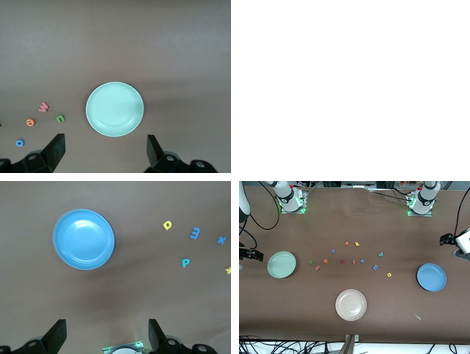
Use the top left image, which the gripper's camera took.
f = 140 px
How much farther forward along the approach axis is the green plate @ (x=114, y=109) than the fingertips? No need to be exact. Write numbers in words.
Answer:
Three hundred thirty-four millimetres.
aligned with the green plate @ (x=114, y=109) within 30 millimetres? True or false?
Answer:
False.
